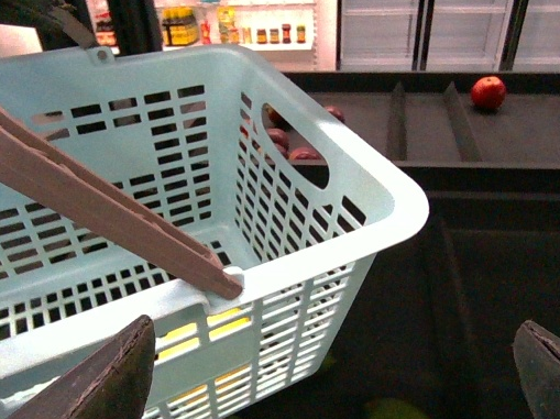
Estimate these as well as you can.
The photo places the spot at pixel column 264, row 236 at a depth of 42 cm.
The spot at pixel column 30, row 359 lies at roughly 15 cm from the camera.
Relative to the camera, the spot at pixel column 77, row 69 sits at a depth of 36 cm.
Comparing the spot at pixel column 406, row 217 and the spot at pixel column 326, row 340, the more distant object is the spot at pixel column 326, row 340.
Weighing the spot at pixel column 243, row 252 against the spot at pixel column 306, row 186 for camera distance, the nearer is the spot at pixel column 306, row 186.
